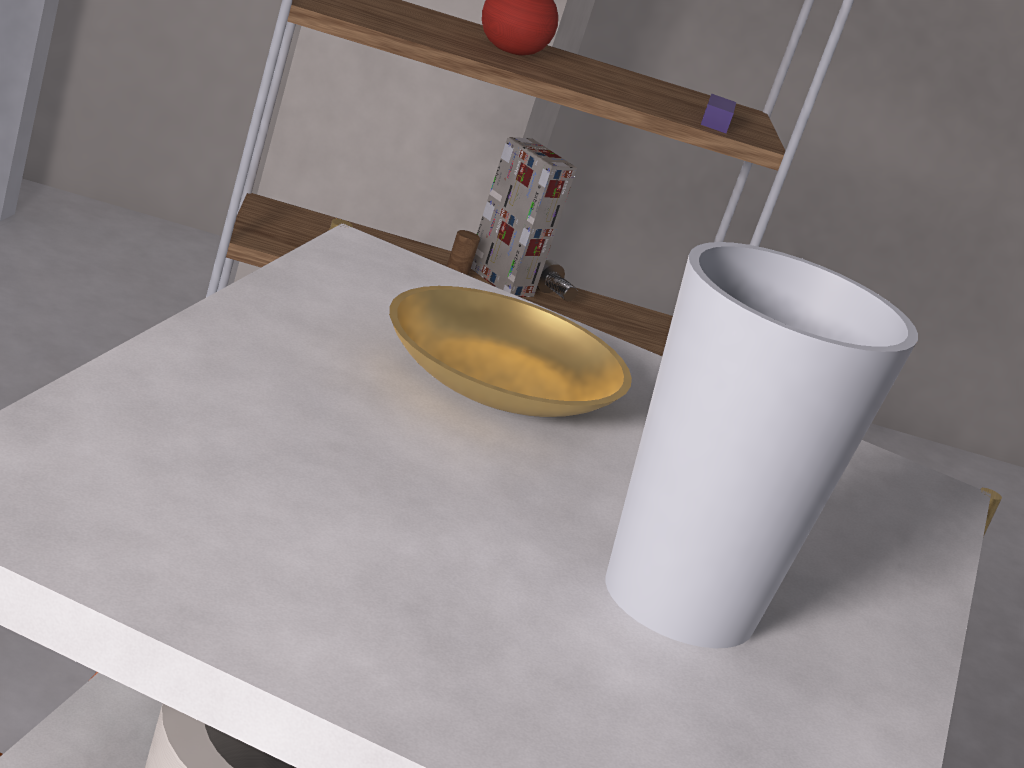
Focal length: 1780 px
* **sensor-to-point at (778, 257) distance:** 53 cm
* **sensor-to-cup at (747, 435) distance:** 49 cm
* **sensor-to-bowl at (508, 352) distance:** 67 cm
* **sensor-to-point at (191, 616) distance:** 46 cm
